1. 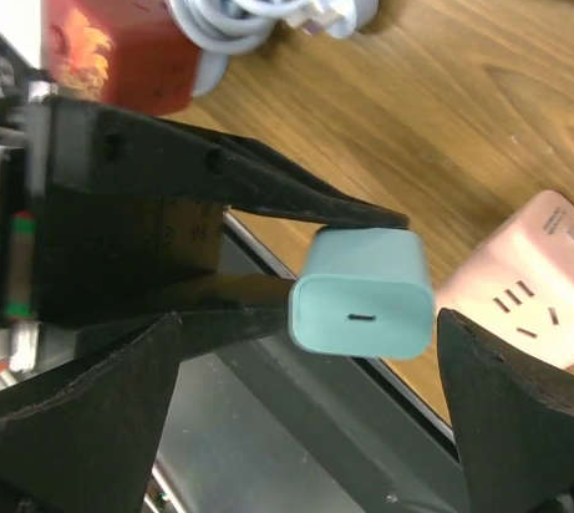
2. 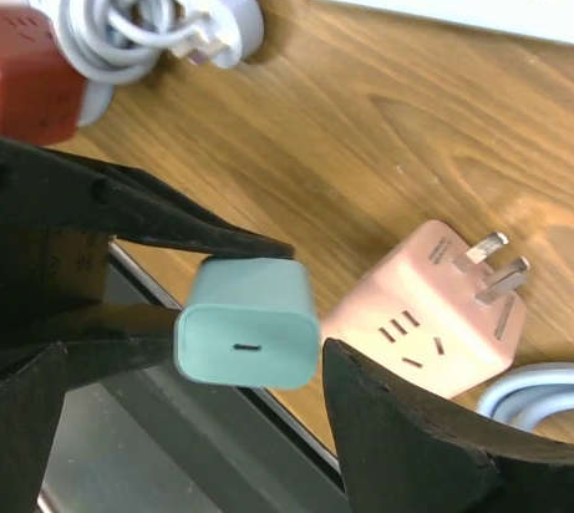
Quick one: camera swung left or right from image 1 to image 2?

right

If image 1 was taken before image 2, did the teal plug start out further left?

no

